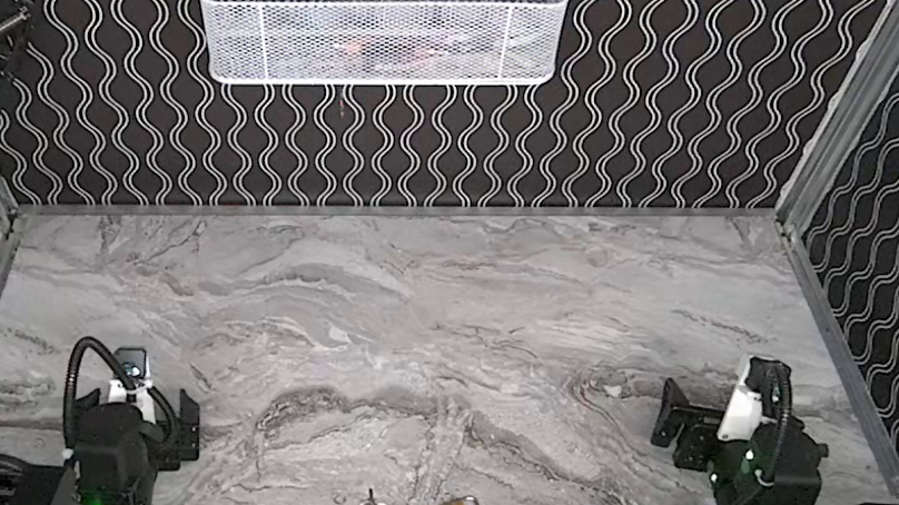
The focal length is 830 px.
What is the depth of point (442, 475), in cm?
96.3
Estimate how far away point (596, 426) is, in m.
1.00
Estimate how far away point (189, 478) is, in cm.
96.2
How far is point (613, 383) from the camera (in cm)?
104.1
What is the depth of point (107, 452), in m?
0.73
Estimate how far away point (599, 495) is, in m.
0.95
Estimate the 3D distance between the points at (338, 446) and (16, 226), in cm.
61.5
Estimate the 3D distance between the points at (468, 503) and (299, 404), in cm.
23.6
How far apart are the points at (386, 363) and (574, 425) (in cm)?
24.2
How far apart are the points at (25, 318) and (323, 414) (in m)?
0.43
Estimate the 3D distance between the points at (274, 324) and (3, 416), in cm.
34.9
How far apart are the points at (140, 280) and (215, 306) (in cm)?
11.7
